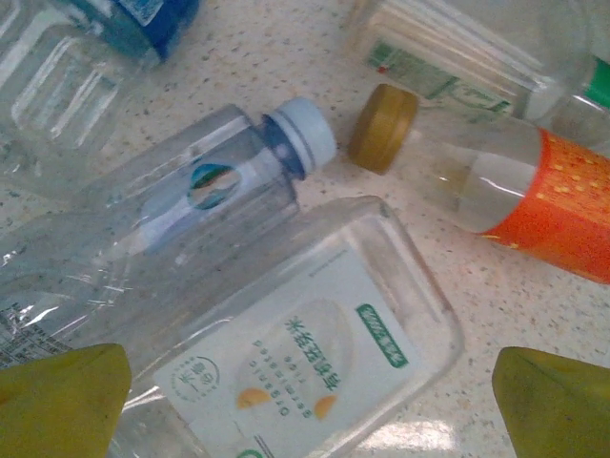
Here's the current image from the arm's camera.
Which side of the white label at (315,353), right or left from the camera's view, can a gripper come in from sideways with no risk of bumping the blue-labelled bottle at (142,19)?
Right.

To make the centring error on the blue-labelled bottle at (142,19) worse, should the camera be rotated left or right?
Right.

